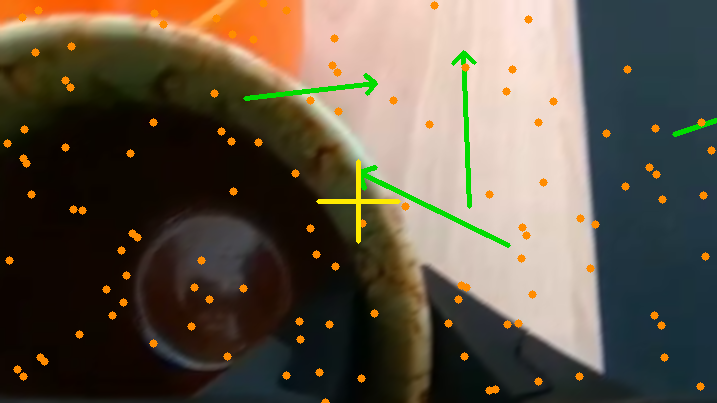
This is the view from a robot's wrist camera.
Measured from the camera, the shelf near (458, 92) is 20.9cm away.
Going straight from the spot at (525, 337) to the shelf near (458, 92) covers 14.9cm.
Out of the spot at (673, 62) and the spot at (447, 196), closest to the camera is the spot at (447, 196).
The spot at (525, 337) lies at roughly 7.4cm from the camera.
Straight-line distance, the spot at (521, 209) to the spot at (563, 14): 8.3cm.
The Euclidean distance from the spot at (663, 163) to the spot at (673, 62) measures 4.8cm.
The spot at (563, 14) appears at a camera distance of 22.0cm.
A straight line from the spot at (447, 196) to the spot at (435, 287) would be 11.5cm long.
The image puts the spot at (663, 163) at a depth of 25.3cm.
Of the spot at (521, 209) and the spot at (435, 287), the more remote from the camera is the spot at (521, 209).
